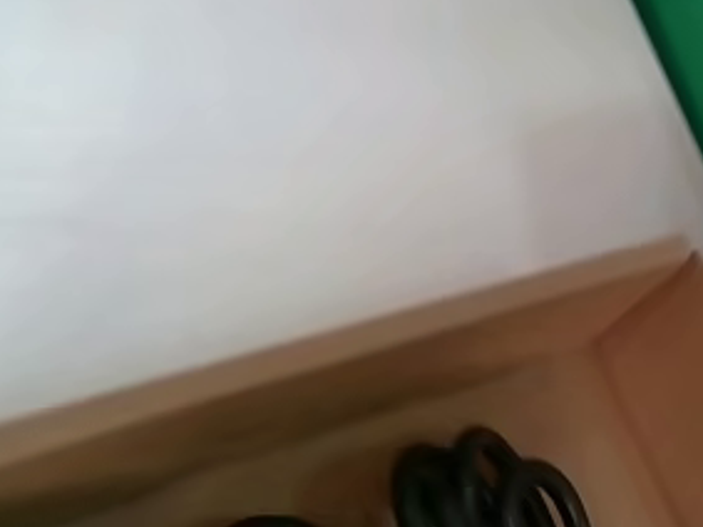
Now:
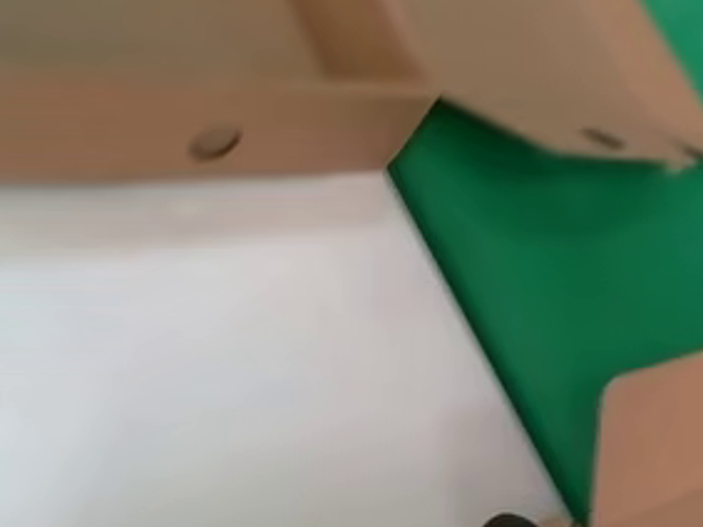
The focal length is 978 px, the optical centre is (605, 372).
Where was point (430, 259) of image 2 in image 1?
out of view
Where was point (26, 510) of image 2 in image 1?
[144, 158]
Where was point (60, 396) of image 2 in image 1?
[193, 41]
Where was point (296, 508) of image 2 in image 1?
[460, 223]
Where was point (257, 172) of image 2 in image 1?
out of view
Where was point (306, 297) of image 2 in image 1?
out of view
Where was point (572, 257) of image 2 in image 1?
out of view
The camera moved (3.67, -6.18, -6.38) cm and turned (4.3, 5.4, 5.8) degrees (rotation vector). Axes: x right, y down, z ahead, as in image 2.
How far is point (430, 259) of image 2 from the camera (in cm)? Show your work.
In image 1: out of view, so can't triangulate
Depth ≈ 42.3 cm
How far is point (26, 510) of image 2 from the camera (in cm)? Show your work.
In image 1: (144, 158)
Lens distortion: too large to triangulate
Depth ≈ 28.3 cm
